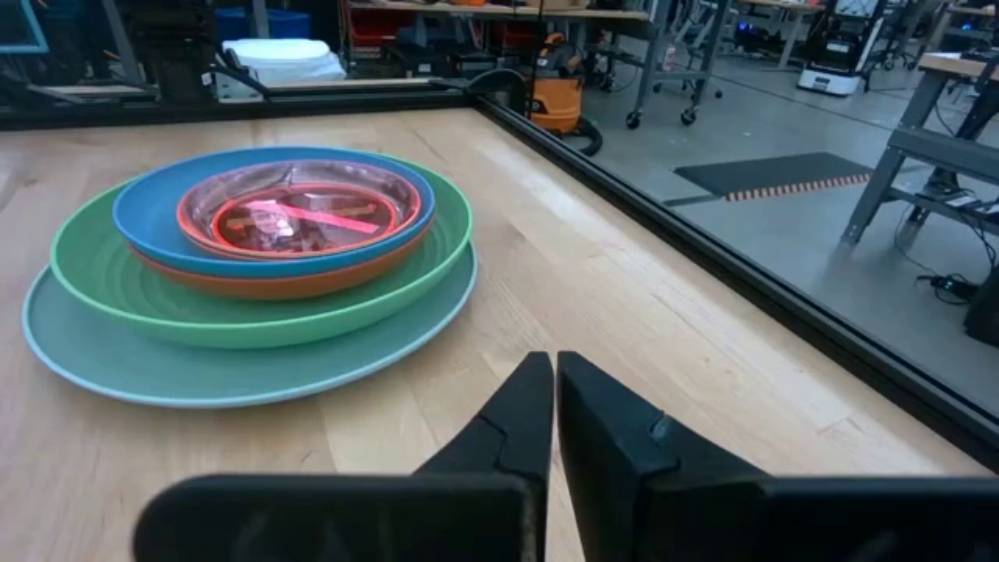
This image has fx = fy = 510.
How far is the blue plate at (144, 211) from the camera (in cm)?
29.3
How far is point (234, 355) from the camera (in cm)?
25.7
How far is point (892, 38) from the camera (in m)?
4.786
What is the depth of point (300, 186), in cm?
36.8
